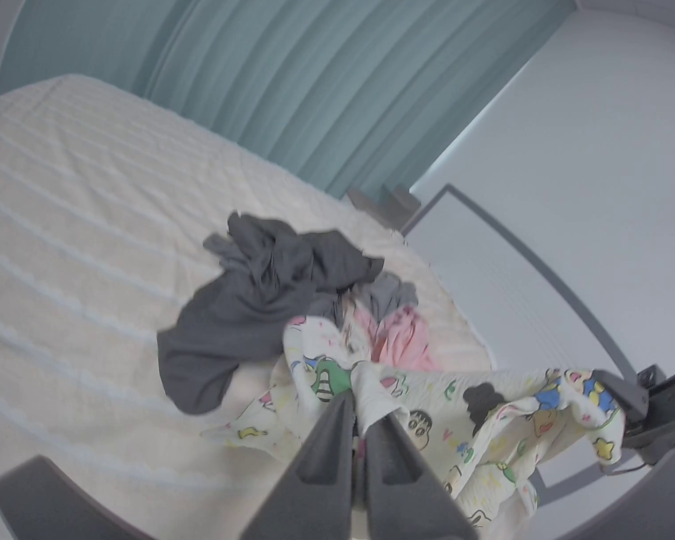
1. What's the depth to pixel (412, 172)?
59.3 in, roughly.
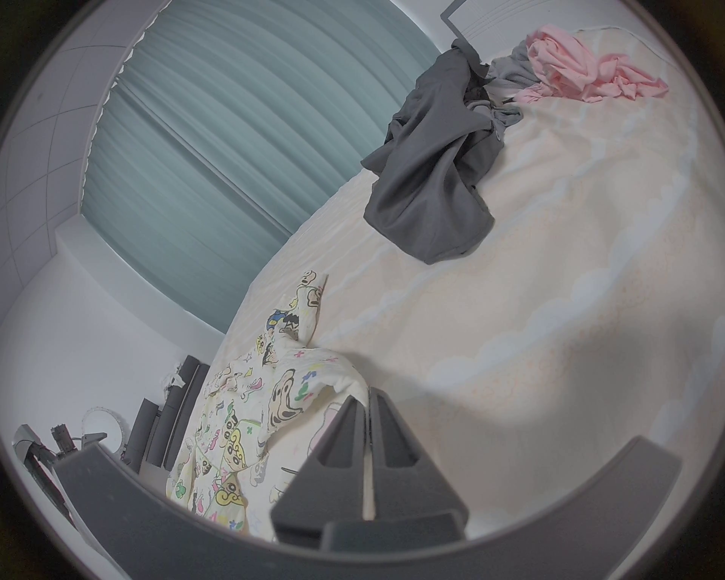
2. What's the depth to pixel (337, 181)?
48.5 in, roughly.
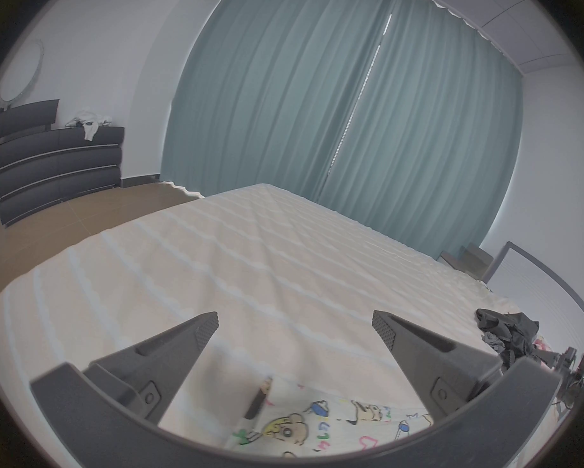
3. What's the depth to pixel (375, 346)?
8.3 in, roughly.
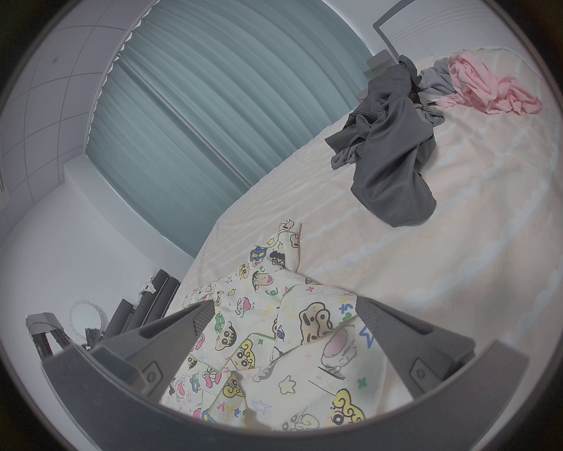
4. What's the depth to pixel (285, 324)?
5.9 in, roughly.
